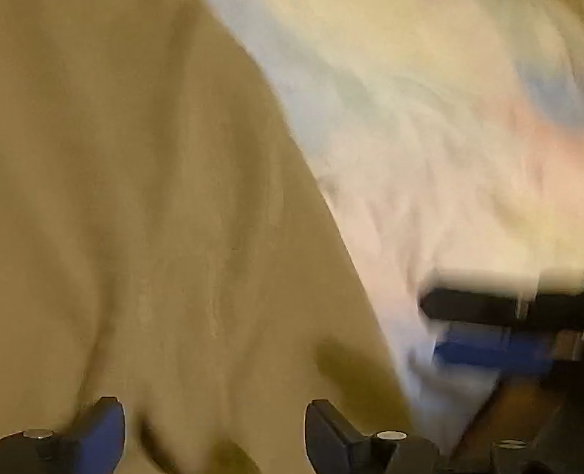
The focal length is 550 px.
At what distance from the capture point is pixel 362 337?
250 mm

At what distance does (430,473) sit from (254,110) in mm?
255

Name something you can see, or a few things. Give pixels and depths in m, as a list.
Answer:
- khaki trousers (79,176): 0.230 m

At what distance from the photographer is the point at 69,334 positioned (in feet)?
0.614

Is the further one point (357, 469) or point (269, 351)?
point (269, 351)

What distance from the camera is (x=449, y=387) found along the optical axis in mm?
278

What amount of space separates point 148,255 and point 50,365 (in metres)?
0.067

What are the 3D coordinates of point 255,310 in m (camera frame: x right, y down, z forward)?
(-0.016, 0.032, 0.236)

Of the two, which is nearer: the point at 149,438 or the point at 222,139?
the point at 149,438

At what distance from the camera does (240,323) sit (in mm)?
230

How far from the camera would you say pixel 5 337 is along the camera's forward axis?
17.2cm

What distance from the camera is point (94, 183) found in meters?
0.232

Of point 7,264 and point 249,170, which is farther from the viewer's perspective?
point 249,170

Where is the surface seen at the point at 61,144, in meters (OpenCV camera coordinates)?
(-0.106, -0.045, 0.236)

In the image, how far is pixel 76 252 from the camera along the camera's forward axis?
0.208 m

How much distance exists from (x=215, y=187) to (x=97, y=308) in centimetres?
9.2

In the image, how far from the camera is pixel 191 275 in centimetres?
23.1

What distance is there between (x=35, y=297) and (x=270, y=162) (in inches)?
5.72
